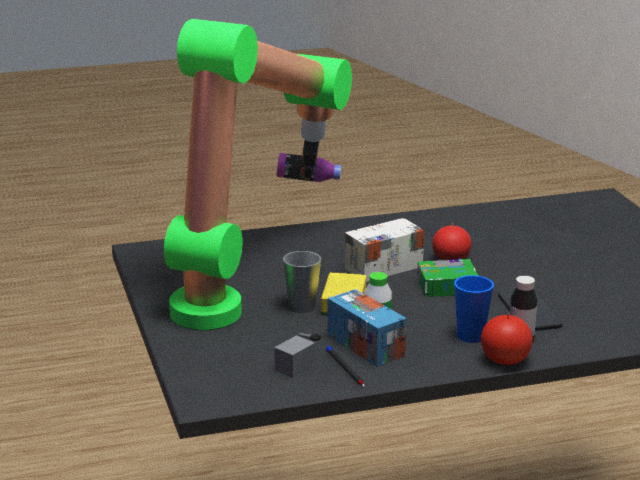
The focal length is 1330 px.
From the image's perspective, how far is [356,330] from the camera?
219.3cm

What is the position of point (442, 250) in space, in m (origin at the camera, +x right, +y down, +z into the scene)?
(0.232, 0.020, 2.508)

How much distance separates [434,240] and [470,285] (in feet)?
0.909

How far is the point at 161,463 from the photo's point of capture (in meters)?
3.379

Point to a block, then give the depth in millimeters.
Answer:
(294, 356), 2124 millimeters

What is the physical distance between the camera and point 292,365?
2128 mm

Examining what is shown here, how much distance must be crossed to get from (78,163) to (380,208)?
1282mm

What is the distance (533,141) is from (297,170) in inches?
121.74

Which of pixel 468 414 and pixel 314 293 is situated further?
pixel 468 414

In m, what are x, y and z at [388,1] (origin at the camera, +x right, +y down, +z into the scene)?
(0.329, -1.146, 6.371)

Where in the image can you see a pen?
[344,365]

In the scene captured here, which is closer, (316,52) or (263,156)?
(263,156)

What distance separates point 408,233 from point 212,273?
41.9cm

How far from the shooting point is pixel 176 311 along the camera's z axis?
2.289 m

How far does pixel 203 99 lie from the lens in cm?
220.0

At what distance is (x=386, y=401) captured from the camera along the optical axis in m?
2.106

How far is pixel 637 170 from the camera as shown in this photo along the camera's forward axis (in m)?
5.221

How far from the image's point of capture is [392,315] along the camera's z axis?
2182 mm

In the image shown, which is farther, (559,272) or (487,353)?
(559,272)
